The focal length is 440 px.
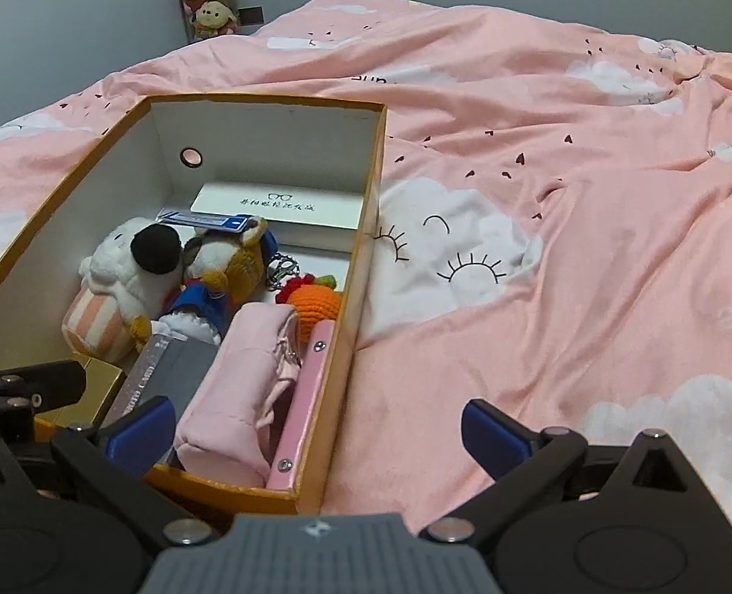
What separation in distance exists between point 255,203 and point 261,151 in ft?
0.17

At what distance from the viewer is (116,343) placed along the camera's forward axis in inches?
10.53

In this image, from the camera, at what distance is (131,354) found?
11.12 inches

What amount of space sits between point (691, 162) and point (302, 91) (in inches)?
20.86

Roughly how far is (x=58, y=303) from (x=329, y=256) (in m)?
0.22

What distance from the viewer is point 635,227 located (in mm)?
301

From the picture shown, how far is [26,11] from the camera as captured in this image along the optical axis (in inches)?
37.17

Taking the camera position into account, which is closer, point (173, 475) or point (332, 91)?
point (173, 475)

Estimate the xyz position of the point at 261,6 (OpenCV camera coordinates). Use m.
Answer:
(-0.483, -1.442, 1.829)

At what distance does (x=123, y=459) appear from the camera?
0.09 meters

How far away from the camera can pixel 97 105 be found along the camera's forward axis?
0.54m

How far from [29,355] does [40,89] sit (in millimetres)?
1495

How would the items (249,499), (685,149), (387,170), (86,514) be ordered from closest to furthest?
1. (86,514)
2. (249,499)
3. (387,170)
4. (685,149)

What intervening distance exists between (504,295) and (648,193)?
168 mm

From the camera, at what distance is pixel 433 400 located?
0.29 m

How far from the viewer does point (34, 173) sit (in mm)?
355

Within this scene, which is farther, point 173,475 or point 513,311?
point 513,311

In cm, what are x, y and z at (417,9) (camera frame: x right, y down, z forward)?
(15.4, -75.3, 99.5)

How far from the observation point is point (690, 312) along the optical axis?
0.24 meters

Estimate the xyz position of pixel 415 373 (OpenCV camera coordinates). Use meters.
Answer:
(0.035, 0.053, 0.306)

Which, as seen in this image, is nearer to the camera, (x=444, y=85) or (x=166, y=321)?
(x=166, y=321)

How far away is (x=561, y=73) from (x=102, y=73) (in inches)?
66.13

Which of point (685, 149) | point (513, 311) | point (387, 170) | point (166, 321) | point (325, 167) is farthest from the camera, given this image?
point (685, 149)
